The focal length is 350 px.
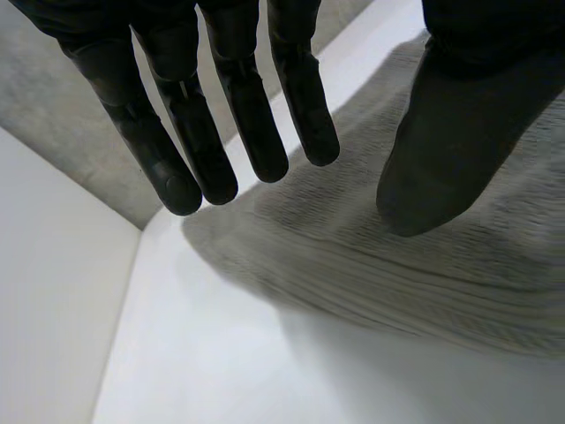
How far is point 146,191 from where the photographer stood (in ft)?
2.224

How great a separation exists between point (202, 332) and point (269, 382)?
10.4 centimetres

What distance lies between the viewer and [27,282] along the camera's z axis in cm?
38.9

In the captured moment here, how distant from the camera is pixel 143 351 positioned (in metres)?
0.341

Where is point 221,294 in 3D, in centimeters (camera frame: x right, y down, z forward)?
(-5.4, 6.9, 30.1)

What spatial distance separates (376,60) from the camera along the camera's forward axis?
16.36 inches

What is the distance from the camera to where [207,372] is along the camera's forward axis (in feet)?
0.800

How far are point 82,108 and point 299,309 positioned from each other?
0.574 m

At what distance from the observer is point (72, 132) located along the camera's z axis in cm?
60.7

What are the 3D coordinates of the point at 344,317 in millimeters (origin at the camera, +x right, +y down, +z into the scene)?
(34, 56, 190)

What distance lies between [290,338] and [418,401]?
87mm

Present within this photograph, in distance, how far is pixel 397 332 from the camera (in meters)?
0.164

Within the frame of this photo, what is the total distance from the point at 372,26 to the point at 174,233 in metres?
0.434

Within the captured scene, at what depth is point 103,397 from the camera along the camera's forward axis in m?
0.336

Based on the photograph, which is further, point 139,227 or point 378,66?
point 139,227

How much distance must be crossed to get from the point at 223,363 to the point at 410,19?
43.9 cm

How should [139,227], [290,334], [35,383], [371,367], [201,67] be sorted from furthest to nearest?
[139,227]
[201,67]
[35,383]
[290,334]
[371,367]

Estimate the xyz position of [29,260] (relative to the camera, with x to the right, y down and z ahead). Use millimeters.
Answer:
(-306, 54, 414)

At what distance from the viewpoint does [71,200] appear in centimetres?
57.3

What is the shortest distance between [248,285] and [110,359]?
0.740 ft

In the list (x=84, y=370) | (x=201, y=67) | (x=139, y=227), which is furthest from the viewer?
(x=139, y=227)

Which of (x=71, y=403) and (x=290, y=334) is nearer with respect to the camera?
(x=290, y=334)
